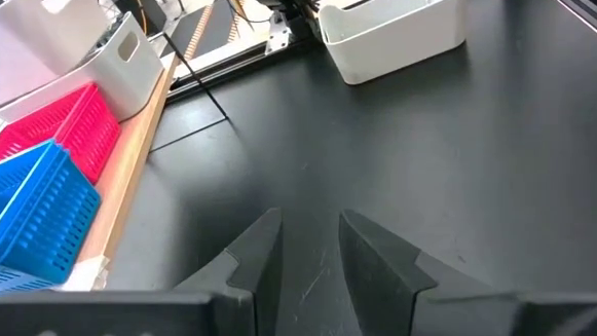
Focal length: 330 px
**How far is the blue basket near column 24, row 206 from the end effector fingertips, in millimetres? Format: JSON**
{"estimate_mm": 245}

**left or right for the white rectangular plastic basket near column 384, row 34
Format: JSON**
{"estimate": "right"}

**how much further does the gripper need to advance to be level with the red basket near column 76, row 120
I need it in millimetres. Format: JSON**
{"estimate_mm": 231}

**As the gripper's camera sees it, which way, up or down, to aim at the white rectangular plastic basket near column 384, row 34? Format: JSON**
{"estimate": "up"}

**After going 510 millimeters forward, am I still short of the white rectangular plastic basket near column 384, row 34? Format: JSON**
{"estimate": false}

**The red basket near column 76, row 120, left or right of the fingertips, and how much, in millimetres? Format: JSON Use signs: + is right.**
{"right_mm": -218}

